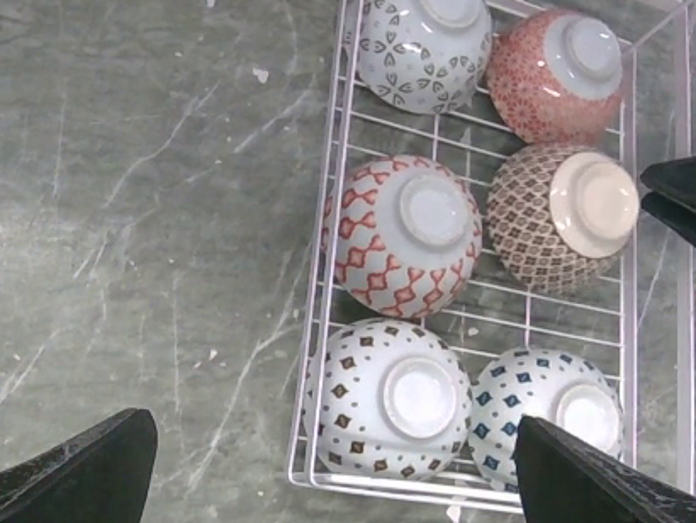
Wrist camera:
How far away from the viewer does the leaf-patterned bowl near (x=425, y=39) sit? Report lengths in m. 0.453 m
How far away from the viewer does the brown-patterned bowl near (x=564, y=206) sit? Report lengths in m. 0.453 m
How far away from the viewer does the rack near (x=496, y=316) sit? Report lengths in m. 0.538 m
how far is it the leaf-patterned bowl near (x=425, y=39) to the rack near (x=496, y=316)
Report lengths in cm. 21.6 cm
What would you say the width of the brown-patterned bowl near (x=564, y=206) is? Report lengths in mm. 102 mm
